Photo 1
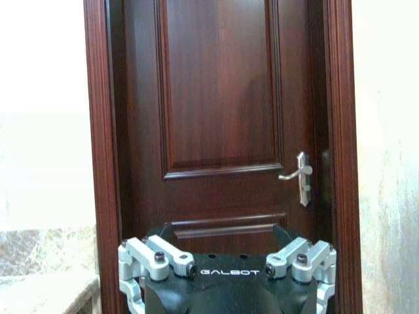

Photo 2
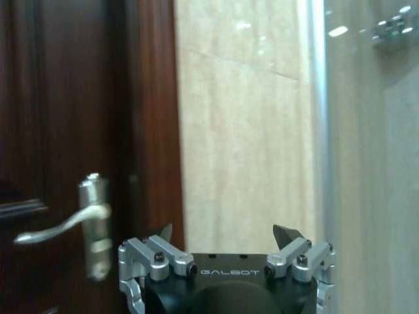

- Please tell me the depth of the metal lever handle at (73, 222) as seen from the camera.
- About 41.1 cm from the camera.
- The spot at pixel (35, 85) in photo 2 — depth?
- Somewhere near 38.4 cm.
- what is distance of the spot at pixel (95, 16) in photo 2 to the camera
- I'd say 43.6 cm.
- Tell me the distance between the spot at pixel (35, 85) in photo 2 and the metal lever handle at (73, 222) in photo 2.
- Roughly 19.9 cm in a straight line.
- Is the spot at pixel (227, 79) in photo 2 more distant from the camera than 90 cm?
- No
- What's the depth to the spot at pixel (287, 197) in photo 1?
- 82.1 cm from the camera.
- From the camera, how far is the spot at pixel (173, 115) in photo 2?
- Around 41.1 cm.
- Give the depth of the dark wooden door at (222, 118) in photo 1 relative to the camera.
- 83.4 cm, roughly.
